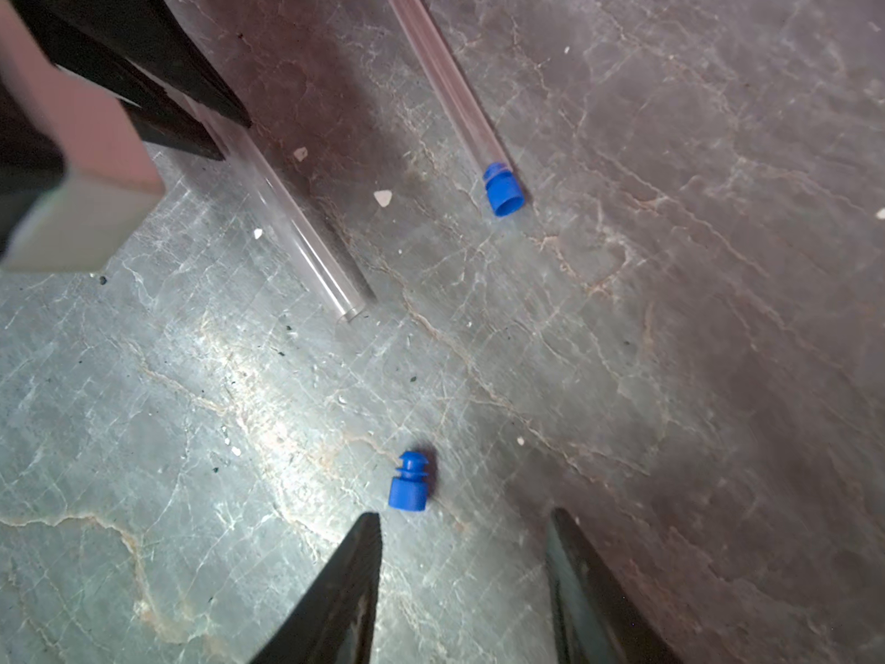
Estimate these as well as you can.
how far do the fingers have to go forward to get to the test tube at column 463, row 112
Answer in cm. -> 15.2cm
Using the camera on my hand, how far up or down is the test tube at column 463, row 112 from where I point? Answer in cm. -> up by 9.4cm
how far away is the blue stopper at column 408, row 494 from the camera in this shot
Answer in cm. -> 14.9cm
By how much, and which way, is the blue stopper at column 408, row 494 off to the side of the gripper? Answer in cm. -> left by 2.2cm
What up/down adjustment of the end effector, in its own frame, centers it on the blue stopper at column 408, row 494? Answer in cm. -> down by 3.5cm
